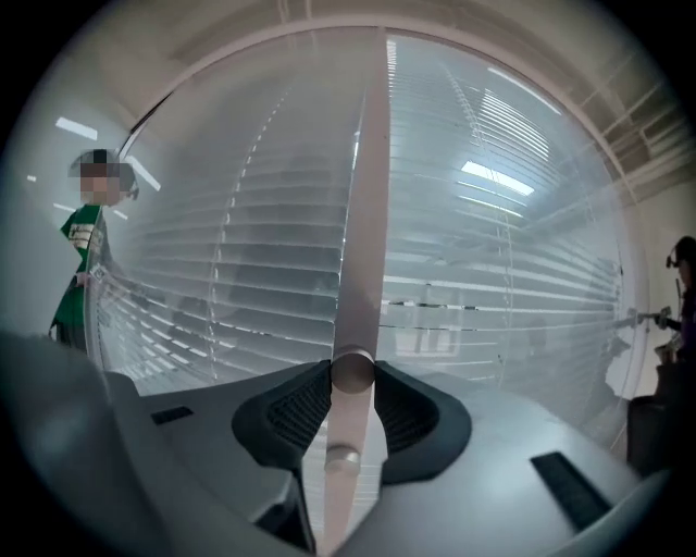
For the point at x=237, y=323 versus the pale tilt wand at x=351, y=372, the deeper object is the point at x=237, y=323.
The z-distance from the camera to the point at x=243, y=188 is 15.5 cm.
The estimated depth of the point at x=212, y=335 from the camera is 14.6 cm.
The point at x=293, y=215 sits 15.0 cm from the camera.
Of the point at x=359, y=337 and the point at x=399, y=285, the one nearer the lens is the point at x=359, y=337.
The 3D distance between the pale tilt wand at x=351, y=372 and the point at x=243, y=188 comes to 21.4 cm.
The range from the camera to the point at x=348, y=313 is 10.6 cm.
